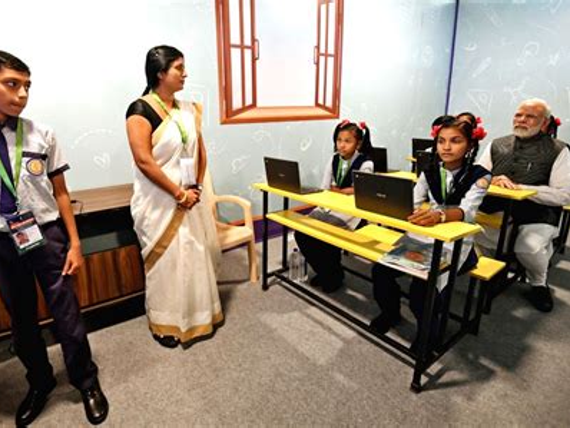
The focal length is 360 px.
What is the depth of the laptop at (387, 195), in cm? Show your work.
Edges: (353, 189), (413, 201)
True span ≈ 26.6 cm
Span in pixels = sqrt((413 - 353)^2 + (201 - 189)^2) = 61 px
Depth = focal length * true span / span in pixels = 360 * 26.6 / 61 = 157.0 cm
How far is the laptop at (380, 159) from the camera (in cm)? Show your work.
Edges: (378, 147), (379, 172)
True span ≈ 20.1 cm
Span in pixels = sqrt((379 - 378)^2 + (172 - 147)^2) = 25 px
Depth = focal length * true span / span in pixels = 360 * 20.1 / 25 = 289.4 cm
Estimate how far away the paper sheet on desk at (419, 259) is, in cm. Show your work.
Edges: (393, 247), (447, 266)
True span ≈ 26.7 cm
Span in pixels = sqrt((447 - 393)^2 + (266 - 247)^2) = 57 px
Depth = focal length * true span / span in pixels = 360 * 26.7 / 57 = 168.6 cm
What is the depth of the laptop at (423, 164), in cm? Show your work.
Edges: (434, 153), (415, 173)
True span ≈ 19.3 cm
Span in pixels = sqrt((434 - 415)^2 + (173 - 153)^2) = 28 px
Depth = focal length * true span / span in pixels = 360 * 19.3 / 28 = 248.1 cm
